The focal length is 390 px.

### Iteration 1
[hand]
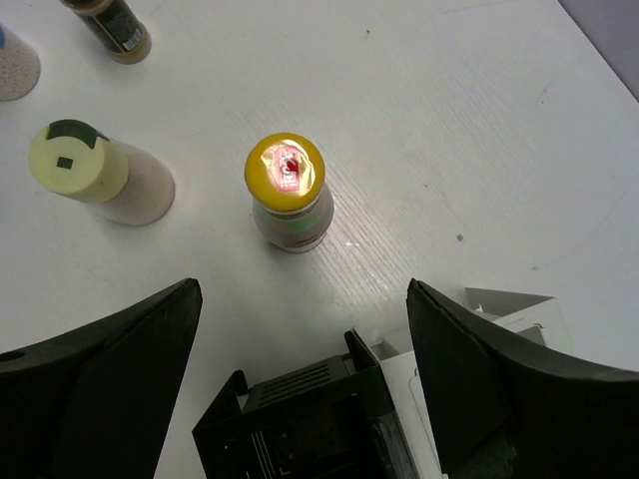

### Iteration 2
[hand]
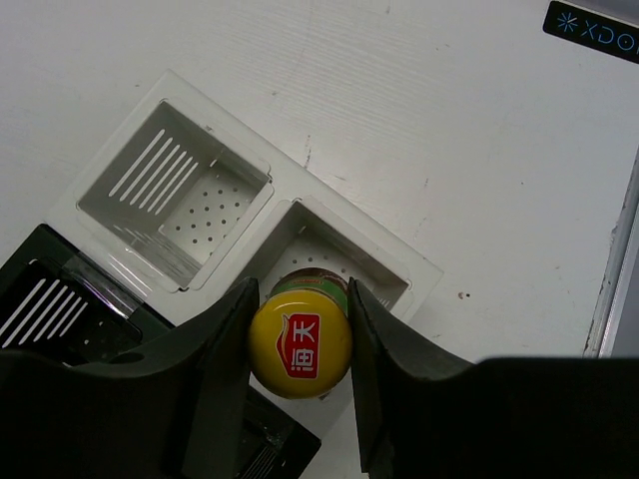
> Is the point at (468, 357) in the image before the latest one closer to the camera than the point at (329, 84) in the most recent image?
Yes
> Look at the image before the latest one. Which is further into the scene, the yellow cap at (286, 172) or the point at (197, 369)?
The point at (197, 369)
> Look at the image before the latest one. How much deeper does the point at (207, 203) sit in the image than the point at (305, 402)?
13.5 cm
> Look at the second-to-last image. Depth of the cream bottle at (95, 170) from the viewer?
23.8 cm
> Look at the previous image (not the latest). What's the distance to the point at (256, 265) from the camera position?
34.3 cm
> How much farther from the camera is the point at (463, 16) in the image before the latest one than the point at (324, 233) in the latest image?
12.7 cm
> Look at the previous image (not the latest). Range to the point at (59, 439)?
6.9 cm
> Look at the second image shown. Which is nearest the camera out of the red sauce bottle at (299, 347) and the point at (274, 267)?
The red sauce bottle at (299, 347)
